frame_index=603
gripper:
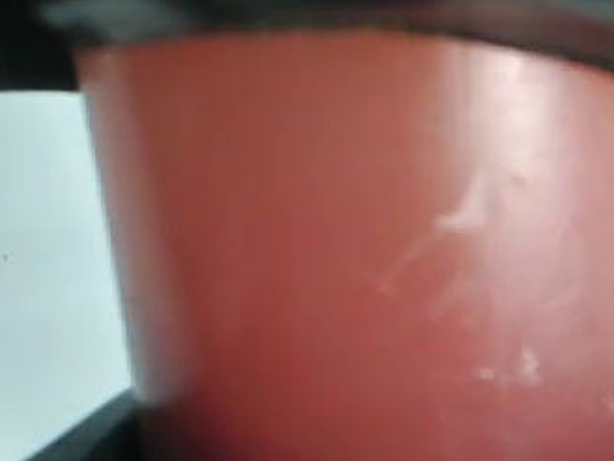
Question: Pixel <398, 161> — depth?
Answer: I'd say 2.9 inches.

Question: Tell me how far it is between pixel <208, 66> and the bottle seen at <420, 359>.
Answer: Looks like 1.2 inches.

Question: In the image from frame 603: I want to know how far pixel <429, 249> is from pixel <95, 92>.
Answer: About 1.4 inches, straight-line.

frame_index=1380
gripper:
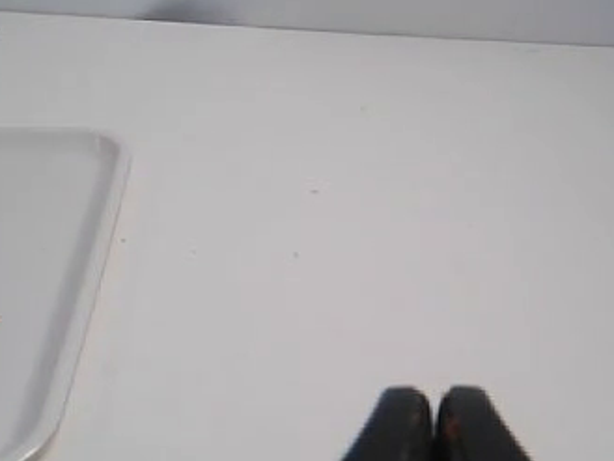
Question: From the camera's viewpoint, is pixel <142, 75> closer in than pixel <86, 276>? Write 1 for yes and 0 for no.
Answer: 0

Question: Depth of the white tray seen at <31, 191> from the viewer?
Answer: The camera is 20.2 inches from the white tray seen at <31, 191>.

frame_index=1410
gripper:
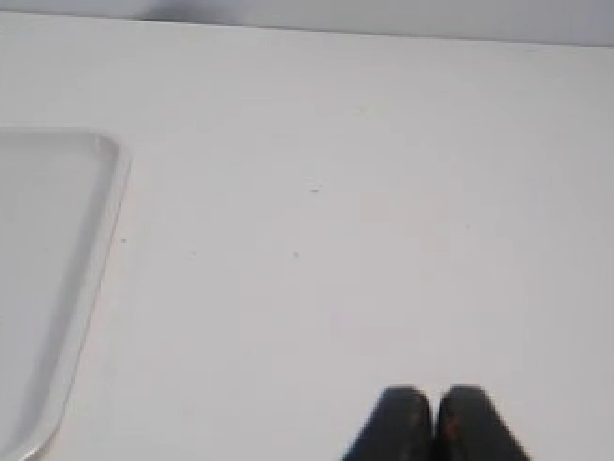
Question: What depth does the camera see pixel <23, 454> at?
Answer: That's 13.9 inches.

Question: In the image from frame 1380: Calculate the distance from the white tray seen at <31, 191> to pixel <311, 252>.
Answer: Just about 6.2 inches.

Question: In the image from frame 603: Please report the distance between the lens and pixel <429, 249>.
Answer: Estimated at 3.0 inches.

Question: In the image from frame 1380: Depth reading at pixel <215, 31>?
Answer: Roughly 27.6 inches.

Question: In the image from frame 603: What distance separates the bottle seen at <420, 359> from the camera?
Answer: The camera is 3.0 inches from the bottle seen at <420, 359>.

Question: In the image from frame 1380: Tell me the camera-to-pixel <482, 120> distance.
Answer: About 23.2 inches.

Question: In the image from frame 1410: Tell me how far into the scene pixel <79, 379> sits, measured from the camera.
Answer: 15.5 inches.

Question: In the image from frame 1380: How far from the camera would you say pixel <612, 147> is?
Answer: 22.1 inches.

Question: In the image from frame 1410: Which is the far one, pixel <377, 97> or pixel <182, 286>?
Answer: Pixel <377, 97>, by depth.

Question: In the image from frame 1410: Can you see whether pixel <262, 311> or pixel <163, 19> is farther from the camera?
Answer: The farther one is pixel <163, 19>.

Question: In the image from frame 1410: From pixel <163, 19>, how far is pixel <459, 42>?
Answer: Straight line: 8.8 inches.

